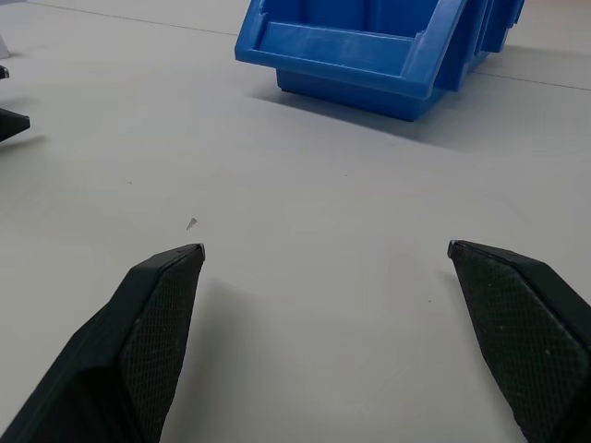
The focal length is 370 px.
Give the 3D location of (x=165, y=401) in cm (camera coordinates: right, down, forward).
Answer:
(-2.5, 3.7, 7.3)

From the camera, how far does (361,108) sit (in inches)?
8.39

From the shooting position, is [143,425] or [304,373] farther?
[304,373]

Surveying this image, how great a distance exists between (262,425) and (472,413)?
0.164ft

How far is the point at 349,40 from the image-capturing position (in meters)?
0.184

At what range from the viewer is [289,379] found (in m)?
0.094

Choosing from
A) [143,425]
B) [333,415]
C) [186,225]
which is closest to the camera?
[143,425]

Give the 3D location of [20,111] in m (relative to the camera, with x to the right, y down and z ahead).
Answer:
(-0.171, -0.070, 0.227)

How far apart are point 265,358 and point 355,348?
0.97 inches

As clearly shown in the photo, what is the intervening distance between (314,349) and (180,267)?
1.71 inches

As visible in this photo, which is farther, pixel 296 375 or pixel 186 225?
pixel 186 225

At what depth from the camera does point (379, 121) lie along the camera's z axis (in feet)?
0.668

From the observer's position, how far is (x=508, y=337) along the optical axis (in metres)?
0.075

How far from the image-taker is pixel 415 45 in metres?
0.168

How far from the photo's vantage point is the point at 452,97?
0.223 metres

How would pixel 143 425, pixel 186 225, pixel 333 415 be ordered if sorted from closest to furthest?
pixel 143 425, pixel 333 415, pixel 186 225

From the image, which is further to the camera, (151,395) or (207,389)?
(207,389)

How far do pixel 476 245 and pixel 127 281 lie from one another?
85 millimetres

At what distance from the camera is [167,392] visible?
0.244ft

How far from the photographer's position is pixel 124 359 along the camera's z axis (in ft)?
0.189

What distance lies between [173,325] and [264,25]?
187 mm

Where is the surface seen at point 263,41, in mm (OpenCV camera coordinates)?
(-16, -103, 207)
